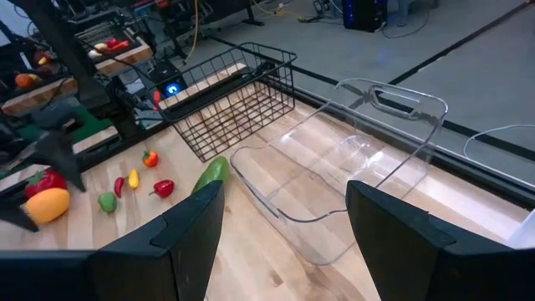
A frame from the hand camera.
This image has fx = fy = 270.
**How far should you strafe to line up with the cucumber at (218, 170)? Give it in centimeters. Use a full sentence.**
The lateral move that lines the hand up with the cucumber at (218, 170) is 9.3 cm to the left.

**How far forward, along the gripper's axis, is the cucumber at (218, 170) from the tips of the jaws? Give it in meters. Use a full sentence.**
The forward distance from the fingertips along the tool axis to the cucumber at (218, 170) is 0.324 m.

